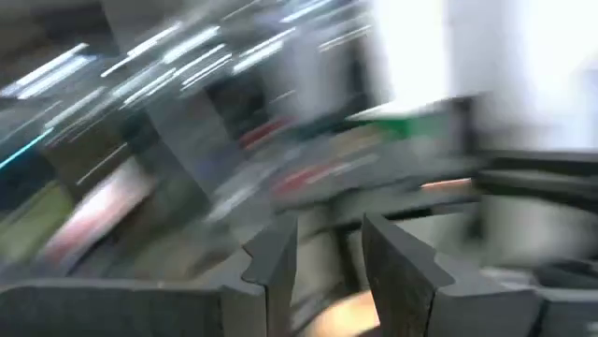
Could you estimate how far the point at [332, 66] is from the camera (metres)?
~1.47 m

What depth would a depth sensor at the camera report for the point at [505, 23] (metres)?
~0.93 m

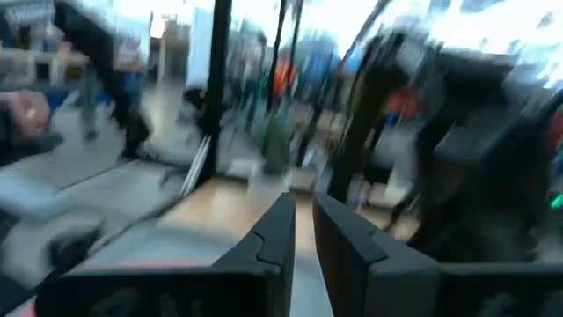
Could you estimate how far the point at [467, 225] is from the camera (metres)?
~0.26 m

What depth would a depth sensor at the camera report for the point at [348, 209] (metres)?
~0.09 m

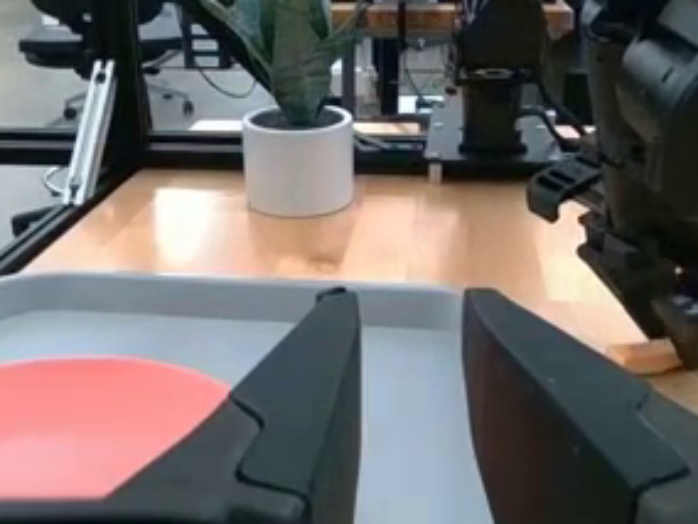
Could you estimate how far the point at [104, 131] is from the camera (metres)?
~0.76 m

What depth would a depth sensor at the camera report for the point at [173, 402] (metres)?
~0.39 m

